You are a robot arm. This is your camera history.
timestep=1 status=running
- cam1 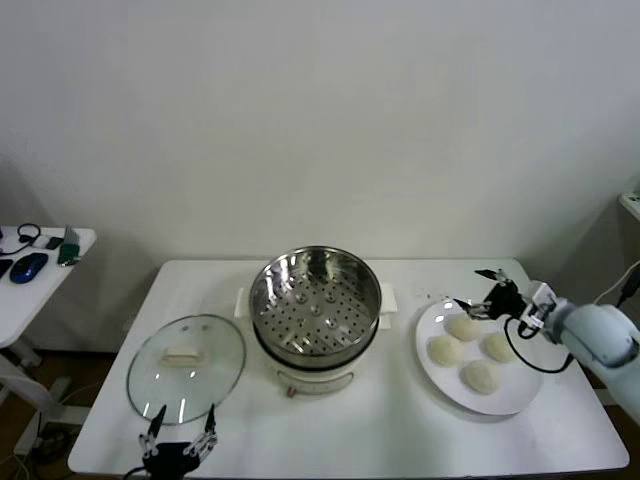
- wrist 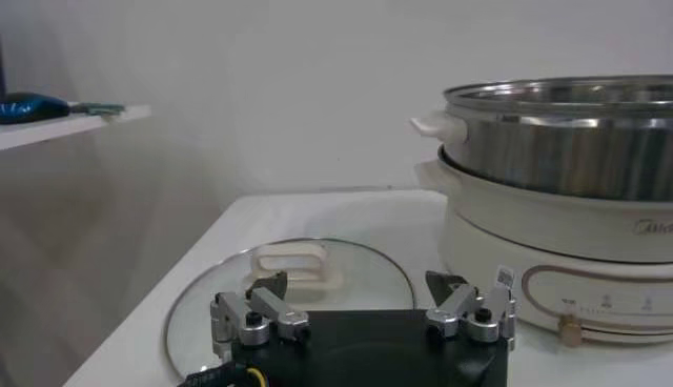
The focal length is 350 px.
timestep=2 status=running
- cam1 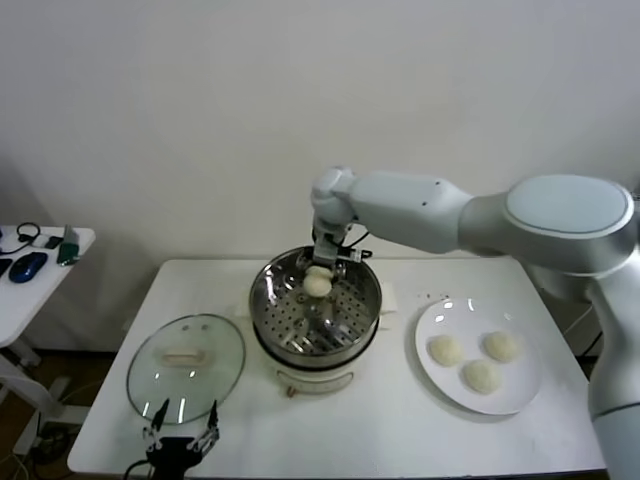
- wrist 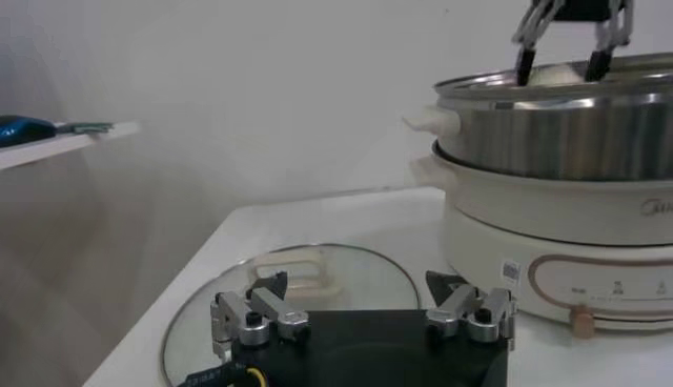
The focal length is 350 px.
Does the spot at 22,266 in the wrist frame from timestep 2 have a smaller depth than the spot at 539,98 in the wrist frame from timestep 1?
No
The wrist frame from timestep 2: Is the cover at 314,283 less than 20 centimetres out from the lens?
No
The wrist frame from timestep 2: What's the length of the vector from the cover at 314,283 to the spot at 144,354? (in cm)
19.4 centimetres
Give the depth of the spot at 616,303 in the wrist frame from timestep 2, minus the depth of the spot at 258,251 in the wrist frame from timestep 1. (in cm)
-11.0 centimetres
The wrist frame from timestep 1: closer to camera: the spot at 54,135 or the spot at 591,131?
The spot at 591,131
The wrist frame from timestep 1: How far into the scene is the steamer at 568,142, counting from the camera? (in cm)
26.3 centimetres
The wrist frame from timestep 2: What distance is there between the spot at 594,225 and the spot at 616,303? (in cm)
7.2 centimetres
